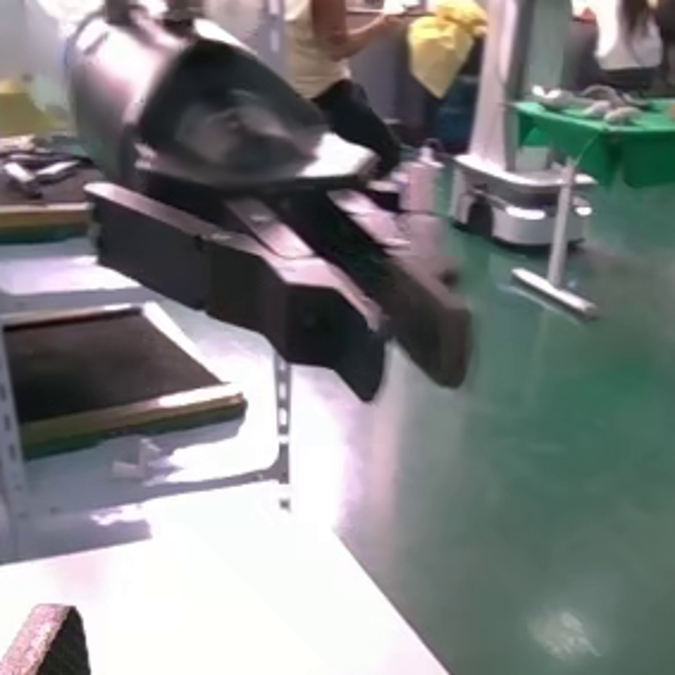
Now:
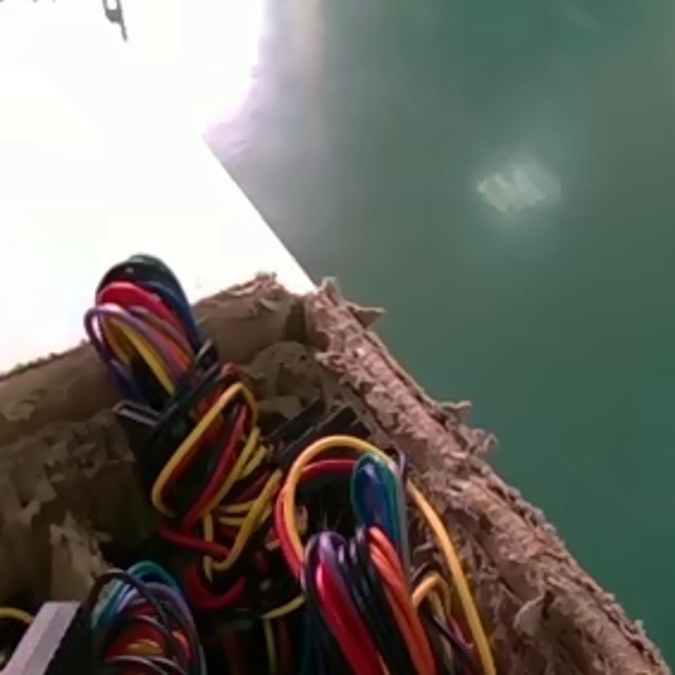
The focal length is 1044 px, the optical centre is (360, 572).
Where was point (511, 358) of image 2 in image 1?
out of view
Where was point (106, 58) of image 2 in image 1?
[339, 560]
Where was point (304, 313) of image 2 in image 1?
out of view
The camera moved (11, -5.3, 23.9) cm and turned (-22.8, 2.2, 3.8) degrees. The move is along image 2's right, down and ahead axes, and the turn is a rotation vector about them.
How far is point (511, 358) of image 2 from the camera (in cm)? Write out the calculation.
Same point in image 1: out of view, so can't triangulate
Depth by eye: about 141.1 cm
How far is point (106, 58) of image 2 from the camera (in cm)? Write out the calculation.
Same point in image 1: (339, 560)
Lens distortion: small
Without the rotation = (339, 560) rotated by (22.8, -2.2, -3.8) degrees = (279, 122)
Disparity in x = 279 - 106 = 173 px
Pixels from centre = 279 - 360 = -81 px
Depth = (focal length * move right - pixels from centre * move ahead) / disparity = (1044 * 11 - (-81) * 23.9) / 173 = (11484 - (-1935.9)) / 173 = 13419.9 / 173 = 77.6 cm
